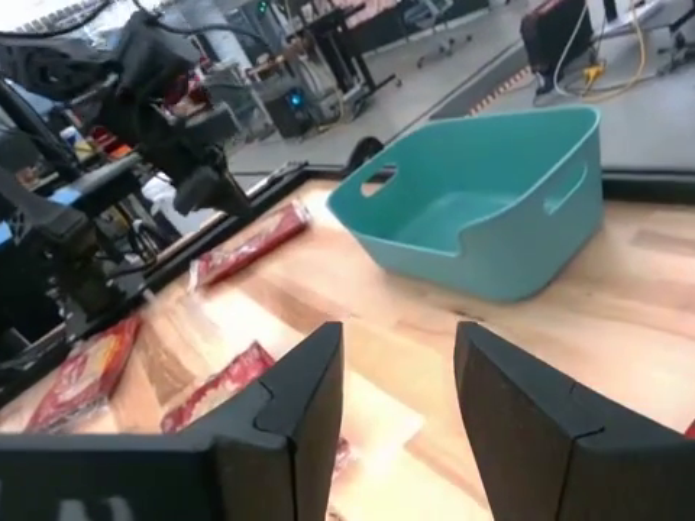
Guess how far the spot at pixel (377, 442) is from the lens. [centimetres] 28.2 centimetres
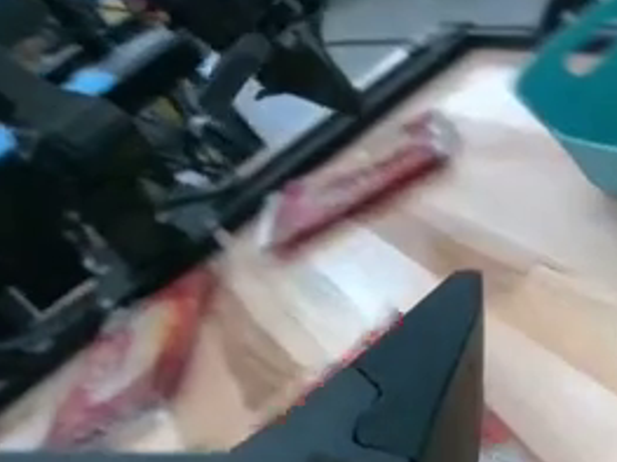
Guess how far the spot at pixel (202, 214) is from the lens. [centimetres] 73.6 centimetres
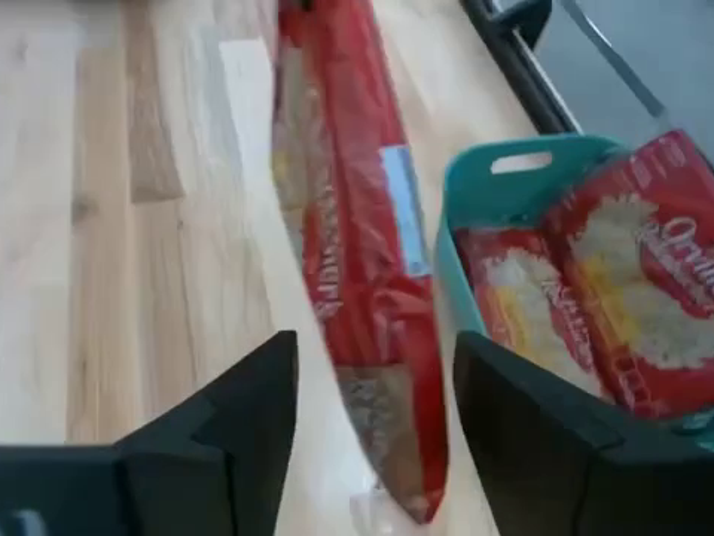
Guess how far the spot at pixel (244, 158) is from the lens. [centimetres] 39.1 centimetres
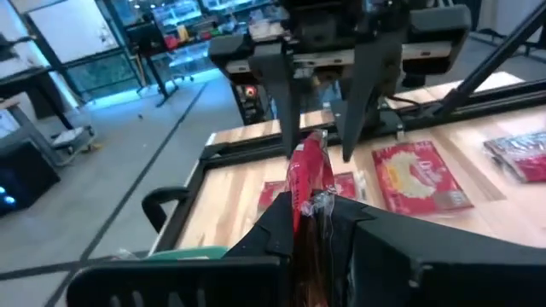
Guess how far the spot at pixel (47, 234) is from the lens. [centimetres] 199.1 centimetres
